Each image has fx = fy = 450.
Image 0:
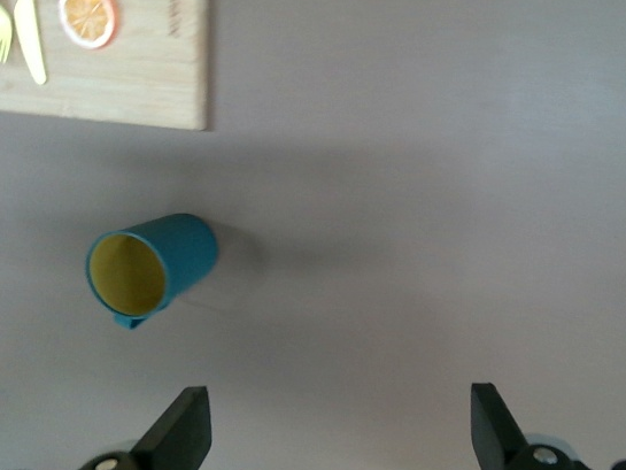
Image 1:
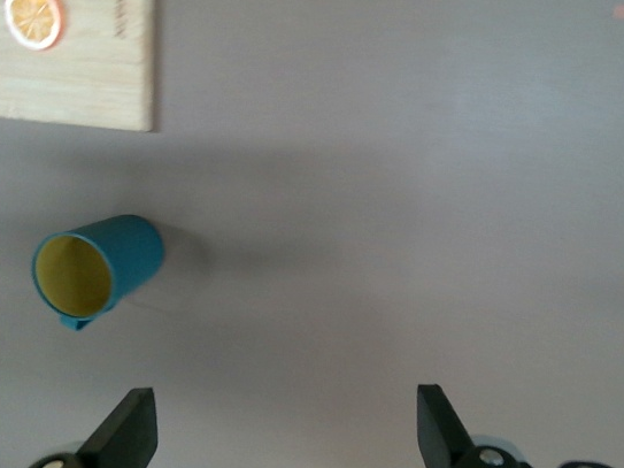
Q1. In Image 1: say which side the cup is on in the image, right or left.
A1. left

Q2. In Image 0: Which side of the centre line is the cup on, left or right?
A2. left

